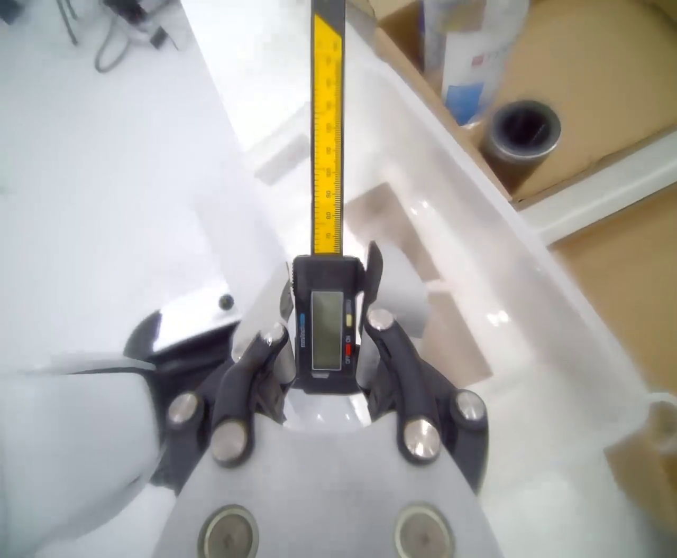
Q: Estimate the true distance between the tray located at <465, 159> and the caliper located at <325, 131>. Answer in centimetres. Number only.
A: 13.1
Q: How far are the spot at <507, 36> and the spot at <281, 377> from each other in centimetres? Number only.
A: 23.9
Q: Which would the camera see as farther away: the spot at <204, 129> or the spot at <315, 225>?
A: spot at <204, 129>
Q: Find the distance between the spot at <409, 101> and the camera. Answer in centimetres. Number only.
A: 23.1
Q: Guess how far the caliper located at <325, 131> is from the lens. Answer in centimetres. Number only.
A: 11.1
